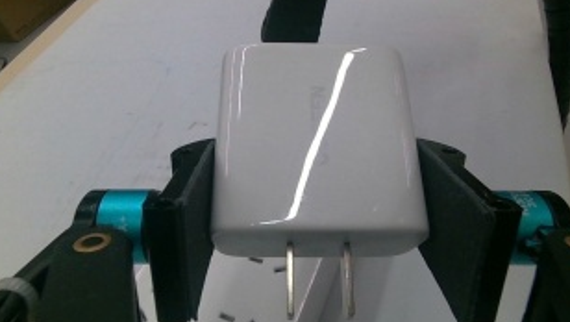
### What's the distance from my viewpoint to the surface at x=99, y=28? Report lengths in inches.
approximately 18.6 in

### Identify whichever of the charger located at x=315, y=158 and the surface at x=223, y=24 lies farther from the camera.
the surface at x=223, y=24

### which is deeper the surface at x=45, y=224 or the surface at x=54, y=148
the surface at x=54, y=148

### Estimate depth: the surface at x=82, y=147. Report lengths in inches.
approximately 12.9 in

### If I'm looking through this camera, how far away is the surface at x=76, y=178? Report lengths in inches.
approximately 12.0 in

